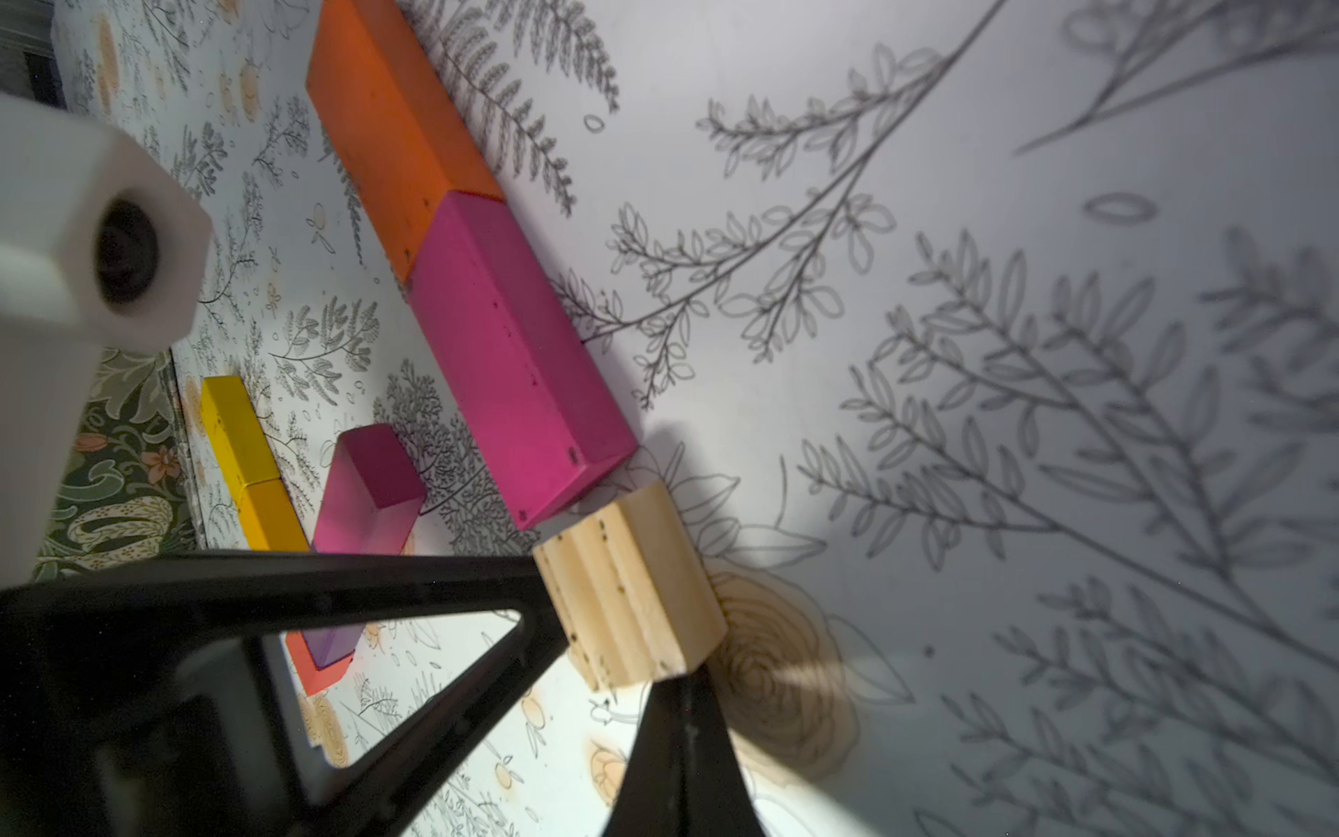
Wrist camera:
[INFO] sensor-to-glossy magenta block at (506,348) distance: 0.090 m
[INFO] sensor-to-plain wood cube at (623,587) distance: 0.085 m
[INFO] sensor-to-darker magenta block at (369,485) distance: 0.139 m
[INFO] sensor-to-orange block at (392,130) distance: 0.102 m
